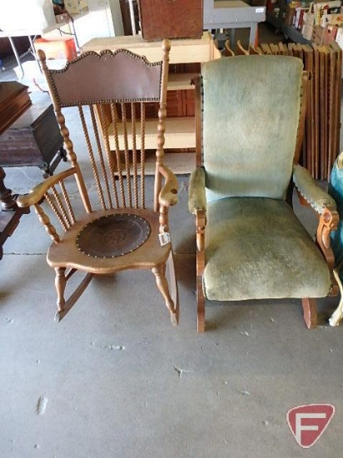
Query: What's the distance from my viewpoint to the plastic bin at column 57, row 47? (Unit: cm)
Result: About 381.0 cm.
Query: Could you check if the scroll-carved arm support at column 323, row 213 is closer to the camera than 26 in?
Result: No.
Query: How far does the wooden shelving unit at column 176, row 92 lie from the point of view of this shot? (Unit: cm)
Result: About 263.4 cm.
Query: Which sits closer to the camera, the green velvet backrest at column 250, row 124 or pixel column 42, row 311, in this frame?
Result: The green velvet backrest at column 250, row 124.
